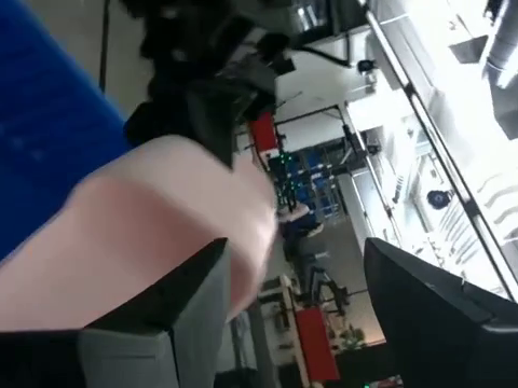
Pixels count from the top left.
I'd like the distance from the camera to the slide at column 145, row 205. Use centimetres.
17.2
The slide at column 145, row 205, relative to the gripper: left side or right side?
left
